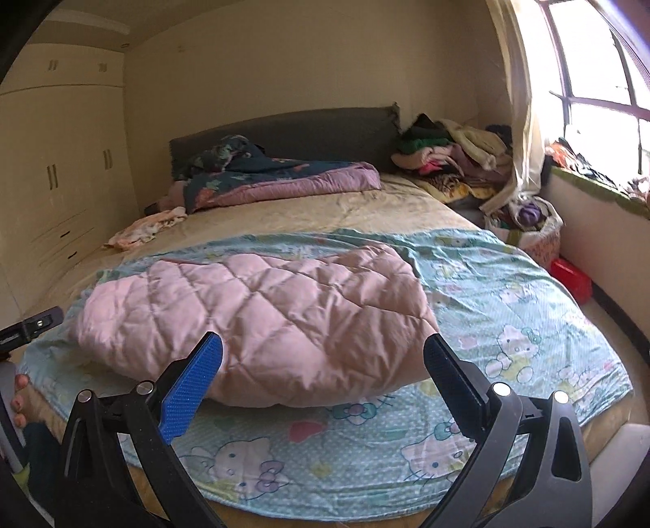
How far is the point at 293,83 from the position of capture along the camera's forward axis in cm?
187.5

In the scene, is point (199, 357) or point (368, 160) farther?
point (368, 160)

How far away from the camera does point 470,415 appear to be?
0.203 ft

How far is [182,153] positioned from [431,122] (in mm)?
2255

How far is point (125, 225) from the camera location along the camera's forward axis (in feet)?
6.929

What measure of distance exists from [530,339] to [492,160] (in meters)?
1.537

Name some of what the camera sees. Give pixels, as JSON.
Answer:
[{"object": "red box", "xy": [571, 280]}, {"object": "window", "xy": [601, 89]}]

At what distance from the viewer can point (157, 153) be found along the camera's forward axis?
208.4cm

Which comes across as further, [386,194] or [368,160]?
[368,160]

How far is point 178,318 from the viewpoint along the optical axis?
263 millimetres

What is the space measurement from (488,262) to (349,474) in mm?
537

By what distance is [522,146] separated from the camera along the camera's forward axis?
1.125m

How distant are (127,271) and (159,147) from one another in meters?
2.215

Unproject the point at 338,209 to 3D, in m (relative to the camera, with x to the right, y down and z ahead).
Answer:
(0.063, -0.240, 1.043)

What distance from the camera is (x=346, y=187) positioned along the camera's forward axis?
4.380 ft

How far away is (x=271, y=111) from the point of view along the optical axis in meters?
1.991

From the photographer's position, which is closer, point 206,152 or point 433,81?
point 206,152

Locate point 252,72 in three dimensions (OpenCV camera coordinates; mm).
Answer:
(-685, -1879, 1799)
